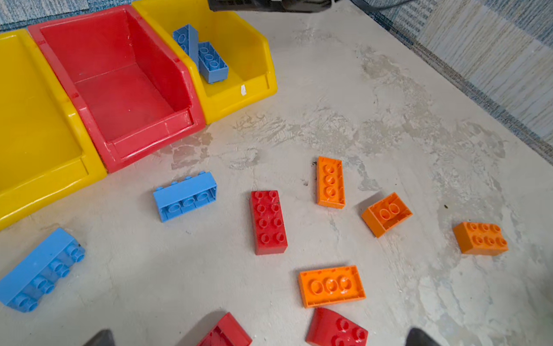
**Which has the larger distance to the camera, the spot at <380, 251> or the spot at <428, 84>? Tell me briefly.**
The spot at <428, 84>, it's more distant.

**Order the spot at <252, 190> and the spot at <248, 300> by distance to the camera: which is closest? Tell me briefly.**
The spot at <248, 300>, by the look of it.

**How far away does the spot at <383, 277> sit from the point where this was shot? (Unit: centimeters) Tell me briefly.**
Its depth is about 32.6 cm.

